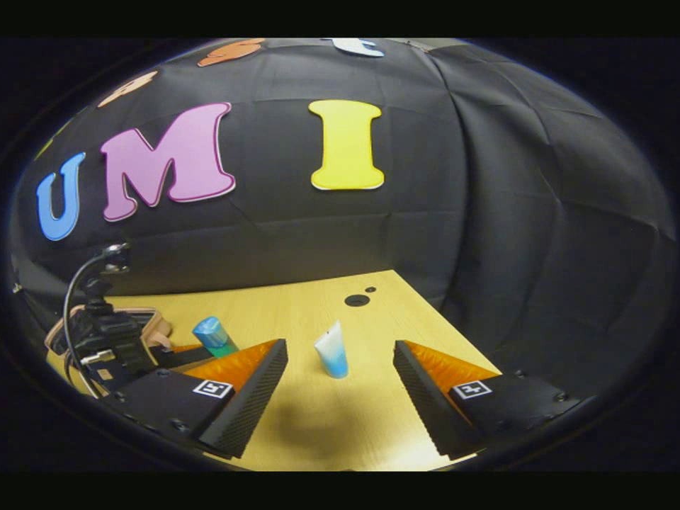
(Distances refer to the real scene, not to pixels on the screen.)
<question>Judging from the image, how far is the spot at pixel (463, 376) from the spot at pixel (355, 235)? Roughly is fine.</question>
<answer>~43 cm</answer>
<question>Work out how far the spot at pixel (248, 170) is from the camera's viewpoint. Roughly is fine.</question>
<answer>Maybe 36 cm.</answer>
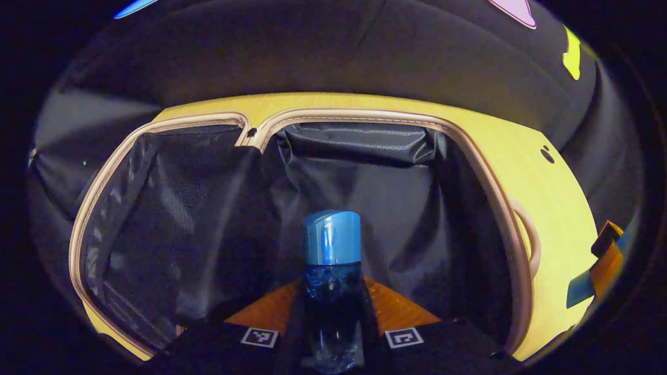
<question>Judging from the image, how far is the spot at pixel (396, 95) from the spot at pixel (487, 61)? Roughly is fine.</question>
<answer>~22 cm</answer>
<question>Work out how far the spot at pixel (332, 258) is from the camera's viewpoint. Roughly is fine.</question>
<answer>Maybe 12 cm.</answer>
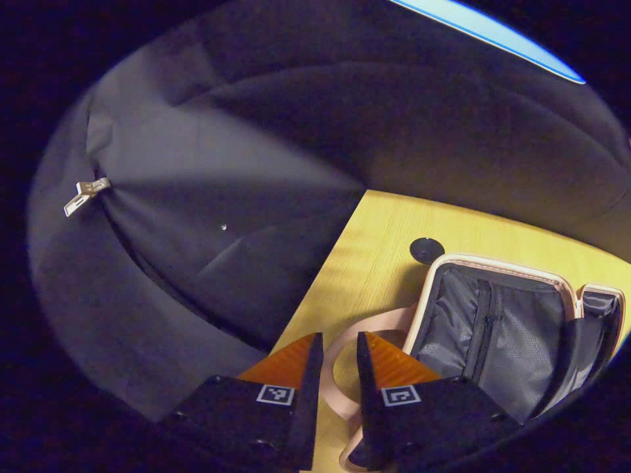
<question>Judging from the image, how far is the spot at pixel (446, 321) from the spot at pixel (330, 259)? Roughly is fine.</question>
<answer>~20 cm</answer>
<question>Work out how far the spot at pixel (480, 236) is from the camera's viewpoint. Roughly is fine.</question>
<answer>Maybe 27 cm.</answer>
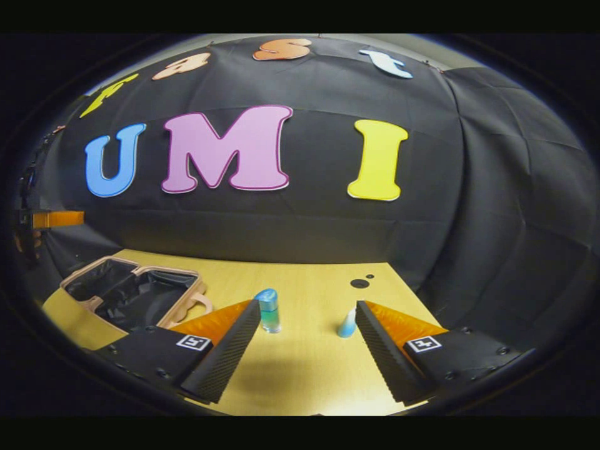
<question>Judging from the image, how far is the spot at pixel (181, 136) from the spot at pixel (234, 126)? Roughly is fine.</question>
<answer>~16 cm</answer>
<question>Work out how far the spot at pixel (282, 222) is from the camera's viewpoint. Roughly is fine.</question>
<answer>Maybe 51 cm.</answer>
